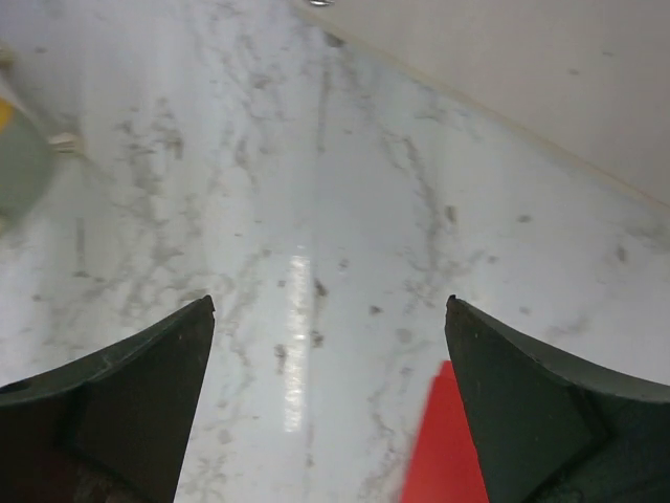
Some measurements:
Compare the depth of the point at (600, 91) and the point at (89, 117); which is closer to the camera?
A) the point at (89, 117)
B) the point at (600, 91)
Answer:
B)
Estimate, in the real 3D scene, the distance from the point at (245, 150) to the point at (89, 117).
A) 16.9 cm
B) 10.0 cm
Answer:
A)
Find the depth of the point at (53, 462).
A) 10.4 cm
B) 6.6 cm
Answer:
B)
